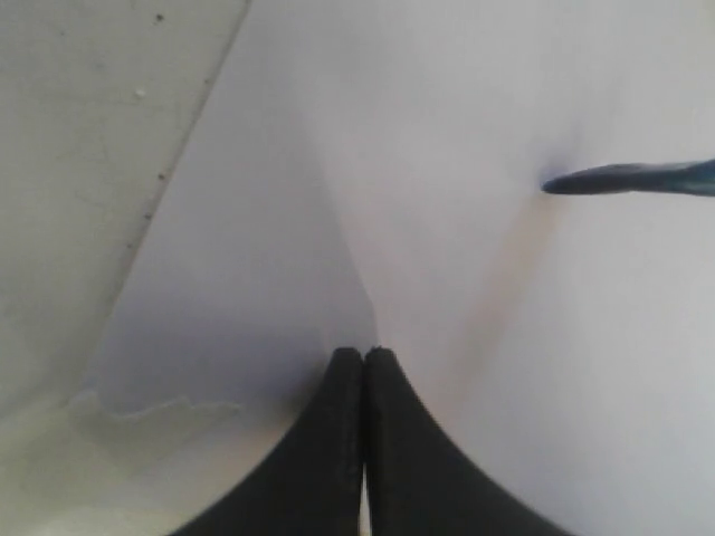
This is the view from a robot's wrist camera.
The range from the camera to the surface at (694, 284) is 20.3 cm.
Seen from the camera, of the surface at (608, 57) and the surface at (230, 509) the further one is the surface at (608, 57).
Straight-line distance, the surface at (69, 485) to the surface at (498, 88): 12.4 cm.
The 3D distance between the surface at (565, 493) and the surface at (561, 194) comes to 10.0 cm.
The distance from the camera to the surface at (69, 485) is 9.8 cm.
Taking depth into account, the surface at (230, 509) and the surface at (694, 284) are 19.7 cm apart.
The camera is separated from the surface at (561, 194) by 15.3 cm.
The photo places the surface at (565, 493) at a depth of 18.1 cm.
